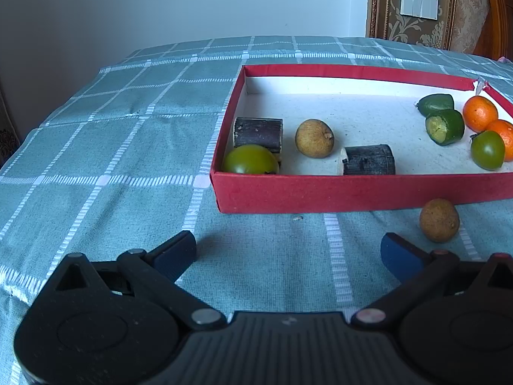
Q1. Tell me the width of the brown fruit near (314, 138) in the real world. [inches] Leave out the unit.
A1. 1.1

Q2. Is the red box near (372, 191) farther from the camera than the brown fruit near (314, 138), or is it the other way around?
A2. brown fruit

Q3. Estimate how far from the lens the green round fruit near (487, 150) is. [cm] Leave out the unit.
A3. 19.7

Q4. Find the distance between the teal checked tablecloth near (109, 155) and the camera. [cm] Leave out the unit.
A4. 22.4

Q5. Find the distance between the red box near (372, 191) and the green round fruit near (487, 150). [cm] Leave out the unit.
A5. 13.0

